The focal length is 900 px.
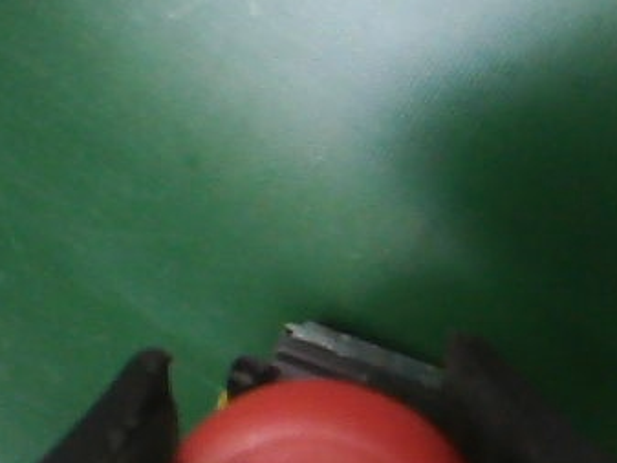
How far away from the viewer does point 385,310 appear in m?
0.17

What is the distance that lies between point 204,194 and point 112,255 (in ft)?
0.07

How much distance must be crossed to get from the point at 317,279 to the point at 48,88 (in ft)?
0.22

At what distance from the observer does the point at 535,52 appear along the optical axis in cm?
15.5

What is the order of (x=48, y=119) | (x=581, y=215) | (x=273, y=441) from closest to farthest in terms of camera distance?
1. (x=273, y=441)
2. (x=581, y=215)
3. (x=48, y=119)

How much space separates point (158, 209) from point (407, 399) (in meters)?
0.07

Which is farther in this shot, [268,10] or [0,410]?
[0,410]

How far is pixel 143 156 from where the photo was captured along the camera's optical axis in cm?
17.5

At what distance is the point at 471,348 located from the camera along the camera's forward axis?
0.11 meters

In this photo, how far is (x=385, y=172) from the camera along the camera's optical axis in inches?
6.45

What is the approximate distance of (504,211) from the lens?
0.523ft

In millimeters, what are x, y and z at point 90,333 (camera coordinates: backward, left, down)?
(-182, 43, 20)

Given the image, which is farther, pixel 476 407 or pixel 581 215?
pixel 581 215

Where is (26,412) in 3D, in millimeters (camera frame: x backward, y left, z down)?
(-187, 57, 37)

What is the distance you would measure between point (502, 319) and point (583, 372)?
0.053 ft

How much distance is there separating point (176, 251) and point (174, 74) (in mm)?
34

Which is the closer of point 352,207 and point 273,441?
point 273,441

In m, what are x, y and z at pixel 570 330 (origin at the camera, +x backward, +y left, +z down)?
(-0.160, -0.046, 0.017)

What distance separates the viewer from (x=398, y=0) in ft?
0.52

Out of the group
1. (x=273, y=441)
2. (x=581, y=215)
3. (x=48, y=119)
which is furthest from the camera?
(x=48, y=119)

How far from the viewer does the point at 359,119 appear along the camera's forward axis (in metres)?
0.16

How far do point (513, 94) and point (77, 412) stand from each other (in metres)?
0.10

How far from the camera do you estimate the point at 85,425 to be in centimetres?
9.4
